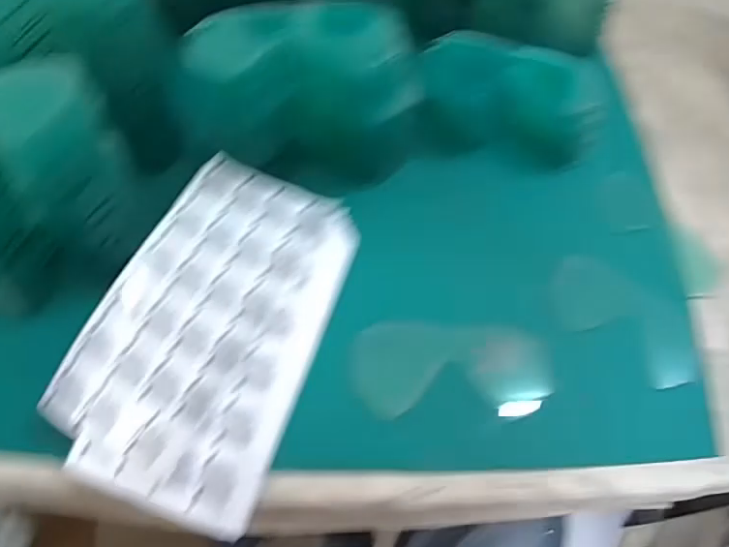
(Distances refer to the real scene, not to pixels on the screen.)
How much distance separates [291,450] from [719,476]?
367 mm

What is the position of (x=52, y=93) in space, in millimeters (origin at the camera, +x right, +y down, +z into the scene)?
(-188, -117, 323)

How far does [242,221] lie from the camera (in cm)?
48.6

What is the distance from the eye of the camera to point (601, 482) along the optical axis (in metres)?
0.422

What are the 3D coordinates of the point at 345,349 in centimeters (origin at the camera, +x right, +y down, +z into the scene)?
(-1.5, 5.9, 45.7)

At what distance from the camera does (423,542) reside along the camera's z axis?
540 mm

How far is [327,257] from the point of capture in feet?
1.560

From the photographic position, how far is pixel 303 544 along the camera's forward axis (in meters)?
0.572

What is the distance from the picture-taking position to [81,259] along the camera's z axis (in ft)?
1.426

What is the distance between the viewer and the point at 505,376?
18.02 inches

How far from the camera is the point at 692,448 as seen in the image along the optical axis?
1.451 ft

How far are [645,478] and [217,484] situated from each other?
334mm

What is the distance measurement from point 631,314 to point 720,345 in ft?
0.324

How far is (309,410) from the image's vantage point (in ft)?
1.422

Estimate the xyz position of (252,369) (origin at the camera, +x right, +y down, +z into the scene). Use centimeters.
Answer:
(-8.0, 6.8, 42.0)

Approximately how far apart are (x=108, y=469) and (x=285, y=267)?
202 mm

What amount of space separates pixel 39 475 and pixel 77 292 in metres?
0.153
